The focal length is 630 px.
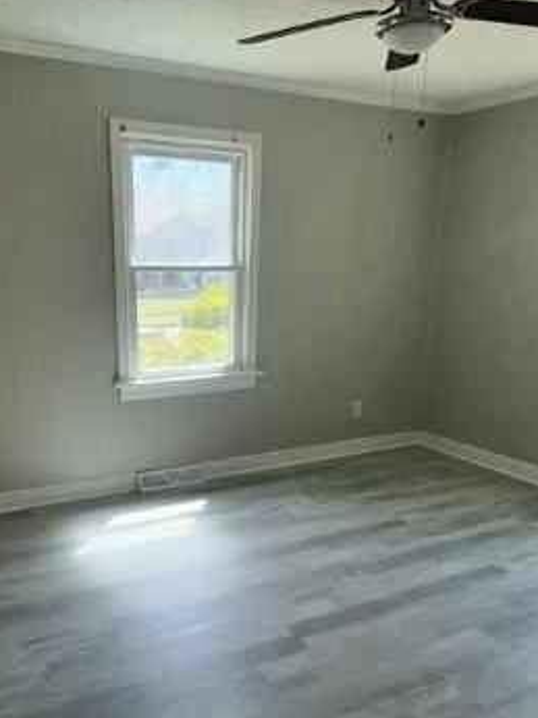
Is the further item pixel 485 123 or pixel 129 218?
pixel 485 123

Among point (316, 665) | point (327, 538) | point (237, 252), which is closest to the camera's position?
point (316, 665)

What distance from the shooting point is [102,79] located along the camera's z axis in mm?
3638

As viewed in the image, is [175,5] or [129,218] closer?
[175,5]

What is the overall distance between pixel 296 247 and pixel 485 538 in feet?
7.22

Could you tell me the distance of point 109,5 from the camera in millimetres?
2934

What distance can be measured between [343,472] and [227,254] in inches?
66.1

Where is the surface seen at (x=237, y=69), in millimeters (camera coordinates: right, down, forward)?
(-209, -1585, 3958)

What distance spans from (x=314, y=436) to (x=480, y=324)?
1.41m

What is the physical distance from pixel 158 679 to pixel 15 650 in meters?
0.59

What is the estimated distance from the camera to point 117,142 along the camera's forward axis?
3.67 m

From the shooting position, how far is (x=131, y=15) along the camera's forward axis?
306cm

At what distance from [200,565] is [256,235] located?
7.13 ft

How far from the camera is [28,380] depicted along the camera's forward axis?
356cm

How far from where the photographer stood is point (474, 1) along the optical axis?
243cm

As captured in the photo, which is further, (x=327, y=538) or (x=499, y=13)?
(x=327, y=538)

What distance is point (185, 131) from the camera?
12.8 feet

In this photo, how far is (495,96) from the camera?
15.2ft

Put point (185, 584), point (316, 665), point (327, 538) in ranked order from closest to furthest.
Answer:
point (316, 665) < point (185, 584) < point (327, 538)

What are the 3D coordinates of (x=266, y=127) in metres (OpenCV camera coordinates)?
(-0.04, -1.35, 4.21)

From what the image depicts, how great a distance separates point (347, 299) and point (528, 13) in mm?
2389

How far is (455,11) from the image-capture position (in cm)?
251

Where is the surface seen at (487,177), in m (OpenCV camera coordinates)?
(1.44, -1.15, 4.73)
